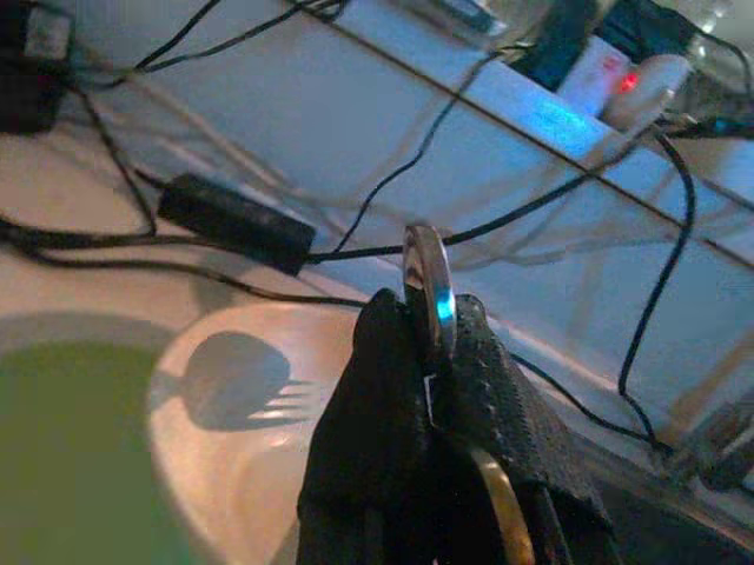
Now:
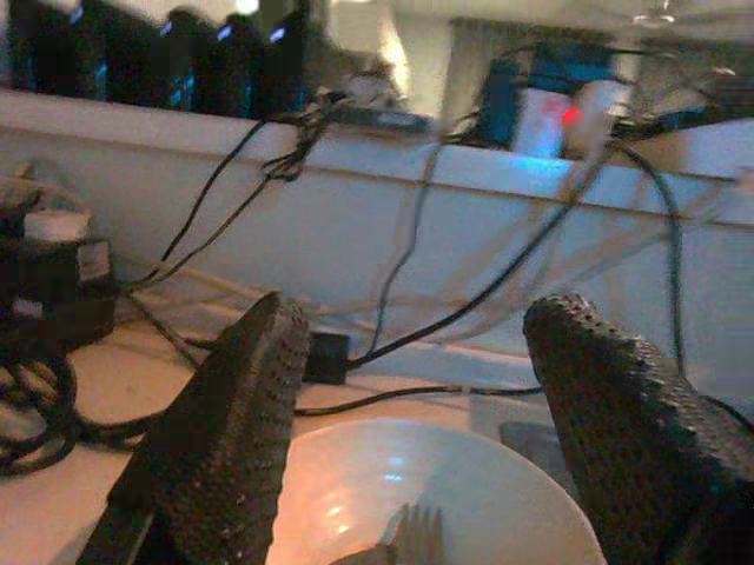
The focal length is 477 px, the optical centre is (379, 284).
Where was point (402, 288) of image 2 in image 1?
[388, 199]
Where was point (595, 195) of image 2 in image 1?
[619, 175]
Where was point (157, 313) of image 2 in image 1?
[111, 129]
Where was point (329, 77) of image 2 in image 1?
out of view
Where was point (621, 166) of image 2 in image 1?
[656, 154]
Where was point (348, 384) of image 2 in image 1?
[300, 277]
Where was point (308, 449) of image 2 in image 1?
[257, 323]
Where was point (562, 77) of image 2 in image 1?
[634, 37]
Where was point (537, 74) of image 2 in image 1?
[612, 24]
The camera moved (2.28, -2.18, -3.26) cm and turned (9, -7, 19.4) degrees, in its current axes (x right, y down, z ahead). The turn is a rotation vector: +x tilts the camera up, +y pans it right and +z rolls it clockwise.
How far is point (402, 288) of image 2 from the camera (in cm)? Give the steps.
Match in image 1: (388, 199)
Lens distortion: small
Corrected for the turn = (388, 199) rotated by (-9, 7, -19.4) degrees = (429, 265)
Disparity in x = 429 − 402 = 27 px
Pixels from centre = 429 − 379 = 50 px
Depth = (focal length × move right − pixels from centre × move ahead) / disparity = (477 × 2.28 − 50 × (-3.26)) / 27 = (1087.56 − (-163)) / 27 = 1250.56 / 27 = 46.3 cm
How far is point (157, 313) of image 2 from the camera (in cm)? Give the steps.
Match in image 1: (111, 129)
Lens distortion: small
Corrected for the turn = (111, 129) rotated by (-9, 7, -19.4) degrees = (167, 293)
Disparity in y = 293 − 313 = -20 px
Pixels from centre = 293 − 284 = 9 px
Depth = (focal length × move down − pixels from centre × move ahead) / disparity = (477 × (-2.18) − 9 × (-3.26)) / (-20) = (-1039.86 − (-29.34)) / (-20) = -1010.52 / (-20) = 50.5 cm
